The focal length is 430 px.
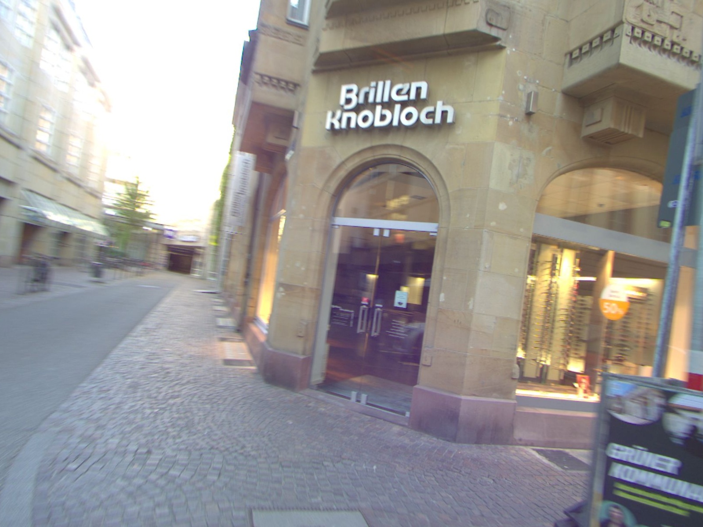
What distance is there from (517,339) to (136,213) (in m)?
38.9

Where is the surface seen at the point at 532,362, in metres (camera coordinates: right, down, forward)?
(2.33, 1.24, 5.70)

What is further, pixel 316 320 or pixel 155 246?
pixel 155 246

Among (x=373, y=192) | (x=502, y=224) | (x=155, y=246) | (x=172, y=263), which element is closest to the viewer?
(x=502, y=224)

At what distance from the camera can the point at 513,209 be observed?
4945 mm

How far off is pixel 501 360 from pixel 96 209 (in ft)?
120

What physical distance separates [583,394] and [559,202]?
3.63m

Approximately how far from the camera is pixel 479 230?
4.84 metres

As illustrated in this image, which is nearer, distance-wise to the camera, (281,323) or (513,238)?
(513,238)

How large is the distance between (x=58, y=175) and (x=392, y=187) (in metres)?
25.3

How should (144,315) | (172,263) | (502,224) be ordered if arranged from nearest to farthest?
1. (502,224)
2. (144,315)
3. (172,263)

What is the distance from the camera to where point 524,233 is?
497cm

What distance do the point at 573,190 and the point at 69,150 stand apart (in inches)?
1141

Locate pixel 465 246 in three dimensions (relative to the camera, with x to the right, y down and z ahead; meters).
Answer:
(1.25, -0.18, 4.89)

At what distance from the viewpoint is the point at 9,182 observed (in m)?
19.3

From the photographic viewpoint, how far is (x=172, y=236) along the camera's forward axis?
5034cm

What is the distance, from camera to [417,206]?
27.9 ft

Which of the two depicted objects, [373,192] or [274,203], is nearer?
[373,192]

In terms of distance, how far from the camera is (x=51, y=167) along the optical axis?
2357cm

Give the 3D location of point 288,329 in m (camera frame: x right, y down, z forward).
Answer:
(-0.85, 0.86, 5.79)

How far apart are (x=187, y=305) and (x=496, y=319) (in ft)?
39.4

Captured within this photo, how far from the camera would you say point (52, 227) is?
2468cm

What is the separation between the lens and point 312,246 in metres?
5.78
